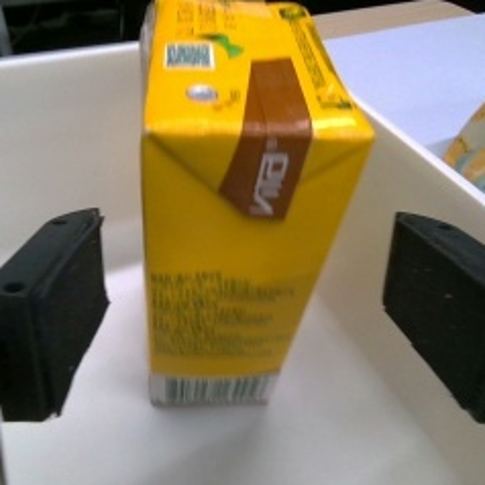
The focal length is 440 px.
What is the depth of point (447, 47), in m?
0.383
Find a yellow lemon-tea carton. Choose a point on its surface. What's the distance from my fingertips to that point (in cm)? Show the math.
Where the fingertips would meet: pixel (256, 265), depth: about 11.2 cm
Yellow lemon-tea carton: pixel (255, 137), depth: about 8.5 cm
Ahead = object depth - fingertip depth = 8.5 - 11.2 = -2.7 cm
Right of the fingertips: about -0.3 cm
Down from the fingertips: about -2.6 cm
Total distance = sqrt(ahead^2 + right^2 + down^2) = sqrt((-2.7)^2 + (-0.3)^2 + (-2.6)^2) = 3.8 cm
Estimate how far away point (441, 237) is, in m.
0.088
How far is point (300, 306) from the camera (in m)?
0.119
